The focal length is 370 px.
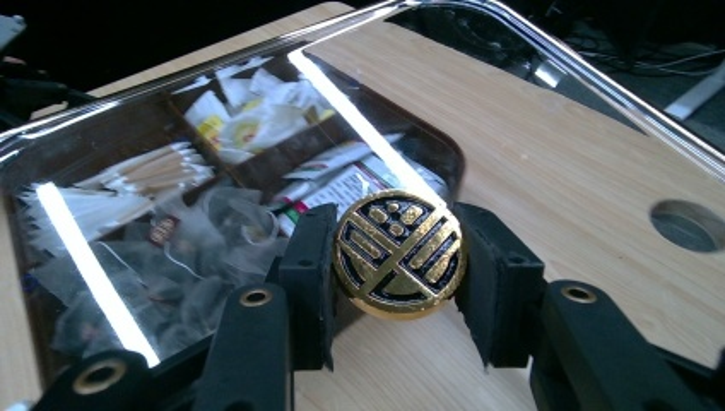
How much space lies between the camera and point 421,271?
88 millimetres

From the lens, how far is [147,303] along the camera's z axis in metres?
0.20

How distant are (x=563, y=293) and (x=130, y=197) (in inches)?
10.31

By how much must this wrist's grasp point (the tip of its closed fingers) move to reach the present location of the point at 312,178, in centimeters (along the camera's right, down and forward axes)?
(-4.3, -2.4, 14.2)

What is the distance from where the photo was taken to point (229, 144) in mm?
286

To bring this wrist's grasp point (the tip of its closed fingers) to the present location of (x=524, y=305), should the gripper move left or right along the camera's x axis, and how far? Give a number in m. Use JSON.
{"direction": "right", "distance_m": 0.023}

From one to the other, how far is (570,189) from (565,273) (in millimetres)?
83

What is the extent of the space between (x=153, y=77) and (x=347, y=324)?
41.7cm

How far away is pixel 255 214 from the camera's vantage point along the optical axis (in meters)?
0.23

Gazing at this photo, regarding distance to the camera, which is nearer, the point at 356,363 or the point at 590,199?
the point at 356,363

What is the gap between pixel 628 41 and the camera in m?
1.47

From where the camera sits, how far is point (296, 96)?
0.32 metres

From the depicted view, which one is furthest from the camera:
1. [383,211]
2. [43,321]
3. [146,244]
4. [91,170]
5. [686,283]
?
[91,170]

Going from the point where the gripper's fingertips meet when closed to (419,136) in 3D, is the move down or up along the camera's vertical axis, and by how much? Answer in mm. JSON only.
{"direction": "up", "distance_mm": 56}

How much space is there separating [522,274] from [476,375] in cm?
16.8

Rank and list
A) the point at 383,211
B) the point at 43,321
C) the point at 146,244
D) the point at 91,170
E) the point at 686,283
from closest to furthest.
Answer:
the point at 383,211 → the point at 43,321 → the point at 146,244 → the point at 686,283 → the point at 91,170

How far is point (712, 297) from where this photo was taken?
23.5cm

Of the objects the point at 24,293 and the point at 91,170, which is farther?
the point at 91,170

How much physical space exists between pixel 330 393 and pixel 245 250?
0.310 feet

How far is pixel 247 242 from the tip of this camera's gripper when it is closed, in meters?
0.13

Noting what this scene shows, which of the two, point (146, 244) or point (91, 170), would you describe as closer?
point (146, 244)

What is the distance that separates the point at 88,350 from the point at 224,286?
0.227 feet

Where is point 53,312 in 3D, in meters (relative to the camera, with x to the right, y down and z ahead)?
(-0.160, 0.056, 0.192)

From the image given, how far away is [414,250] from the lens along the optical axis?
91 mm

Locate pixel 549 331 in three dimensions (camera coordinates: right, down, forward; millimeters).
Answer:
(33, 22, 66)

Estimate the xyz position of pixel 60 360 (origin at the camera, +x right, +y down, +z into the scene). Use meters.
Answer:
(-0.143, 0.073, 0.175)

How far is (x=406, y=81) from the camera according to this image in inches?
16.57
